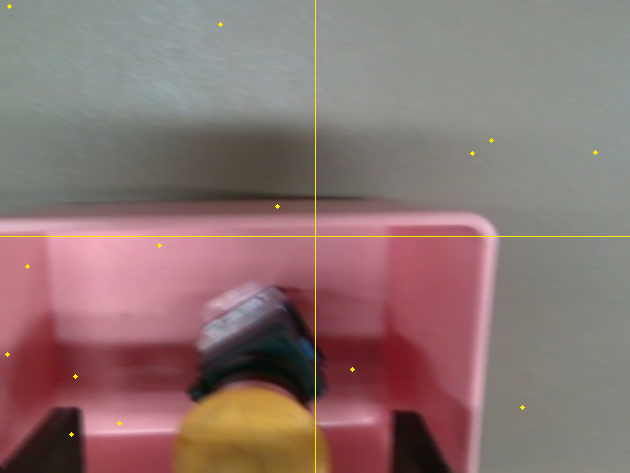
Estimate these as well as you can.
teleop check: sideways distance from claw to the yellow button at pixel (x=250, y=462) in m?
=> Probably 0.004 m to the right.
